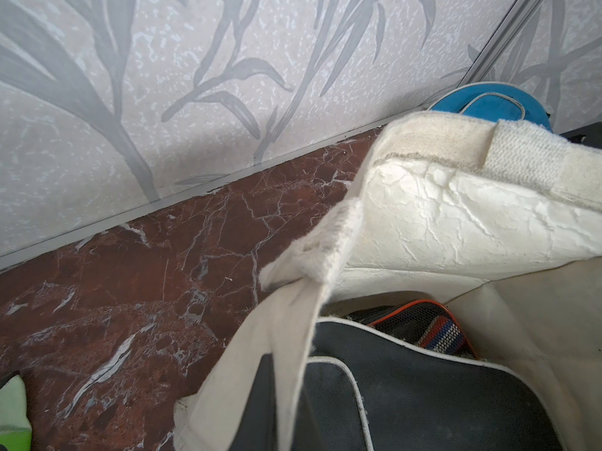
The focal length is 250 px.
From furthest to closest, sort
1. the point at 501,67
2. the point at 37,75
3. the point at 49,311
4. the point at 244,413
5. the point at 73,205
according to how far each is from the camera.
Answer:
the point at 501,67 → the point at 73,205 → the point at 49,311 → the point at 37,75 → the point at 244,413

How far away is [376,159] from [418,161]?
2.7 centimetres

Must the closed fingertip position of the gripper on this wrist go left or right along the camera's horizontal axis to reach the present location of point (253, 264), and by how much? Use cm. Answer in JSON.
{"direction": "left", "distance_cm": 6.6}

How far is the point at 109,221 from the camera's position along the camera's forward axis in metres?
0.381

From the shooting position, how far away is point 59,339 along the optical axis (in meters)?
0.296

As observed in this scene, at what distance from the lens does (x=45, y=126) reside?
26.3 centimetres

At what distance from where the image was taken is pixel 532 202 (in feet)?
0.541

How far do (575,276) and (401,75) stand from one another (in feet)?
1.607

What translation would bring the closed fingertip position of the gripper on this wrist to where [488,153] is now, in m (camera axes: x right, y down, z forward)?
(0.116, -0.089, 0.061)

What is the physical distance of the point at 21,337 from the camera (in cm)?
29.0

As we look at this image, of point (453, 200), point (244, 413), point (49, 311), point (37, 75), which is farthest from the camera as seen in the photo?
point (49, 311)

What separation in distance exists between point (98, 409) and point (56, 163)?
0.944ft

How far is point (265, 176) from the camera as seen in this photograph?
47.3 cm

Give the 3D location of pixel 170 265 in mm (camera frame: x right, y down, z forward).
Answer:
(-196, 57, 363)

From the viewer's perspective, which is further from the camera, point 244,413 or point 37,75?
point 37,75

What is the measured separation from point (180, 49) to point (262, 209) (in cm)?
24.0

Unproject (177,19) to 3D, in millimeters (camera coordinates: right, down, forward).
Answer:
(-137, -212, 264)

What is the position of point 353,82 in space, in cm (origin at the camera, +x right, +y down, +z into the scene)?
(9.7, -25.6, 49.4)

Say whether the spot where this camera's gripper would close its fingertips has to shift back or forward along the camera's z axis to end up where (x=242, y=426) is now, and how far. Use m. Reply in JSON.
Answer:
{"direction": "back", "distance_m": 0.033}

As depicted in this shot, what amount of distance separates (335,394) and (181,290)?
0.251m

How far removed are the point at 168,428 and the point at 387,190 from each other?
335mm

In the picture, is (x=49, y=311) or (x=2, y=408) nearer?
(x=2, y=408)

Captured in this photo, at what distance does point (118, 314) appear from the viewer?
12.61 inches

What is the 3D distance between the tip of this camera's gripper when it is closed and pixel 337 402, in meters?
0.133

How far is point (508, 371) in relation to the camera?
24.5 cm

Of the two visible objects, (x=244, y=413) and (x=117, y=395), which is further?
(x=117, y=395)

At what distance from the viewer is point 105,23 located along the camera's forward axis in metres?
0.232
